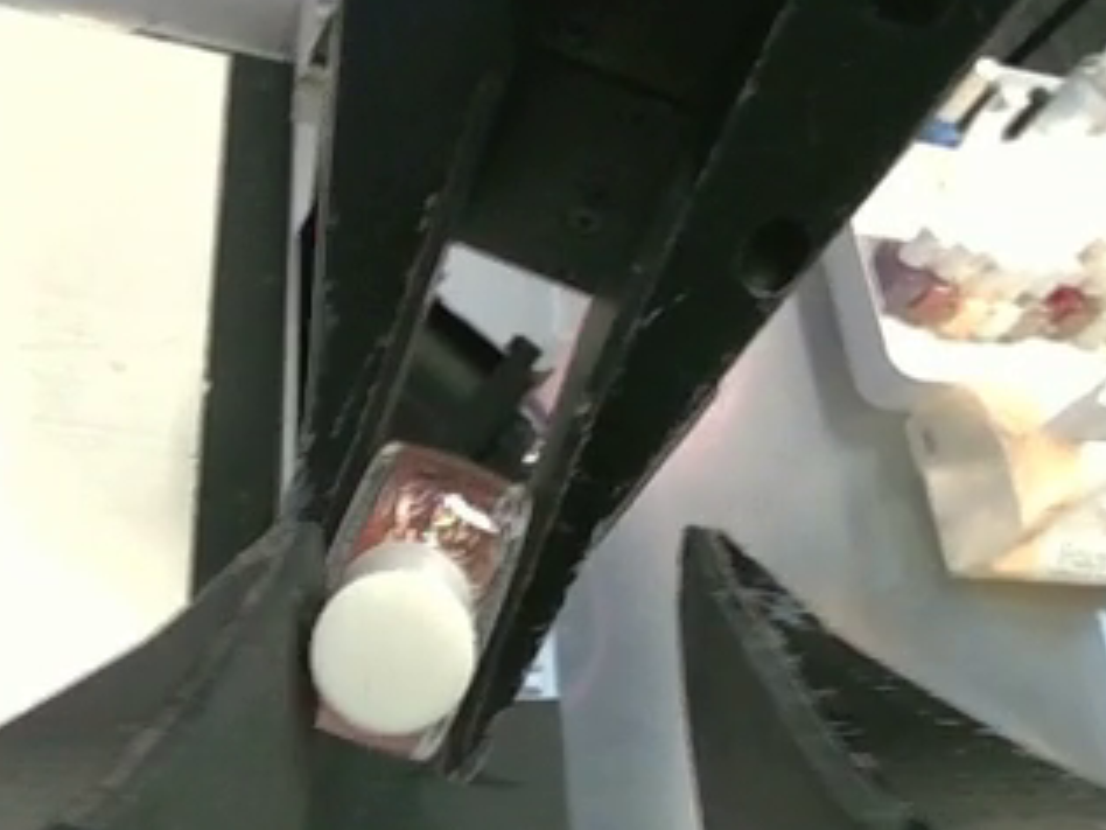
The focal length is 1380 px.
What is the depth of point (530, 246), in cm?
20.1
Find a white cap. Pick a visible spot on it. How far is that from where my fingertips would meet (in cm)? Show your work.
Where the fingertips would meet: at (501, 554), depth ≈ 14.9 cm
White cap: at (393, 635), depth ≈ 13.4 cm
Ahead = object depth − fingertip depth = 13.4 − 14.9 = -1.5 cm
Right of the fingertips ≈ -1.0 cm
Down from the fingertips ≈ 0.6 cm
Total distance = √(ahead² + right² + down²) = √((-1.5)² + (-1.0)² + 0.6²) = 1.9 cm
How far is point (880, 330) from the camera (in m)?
0.77
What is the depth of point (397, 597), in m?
0.13
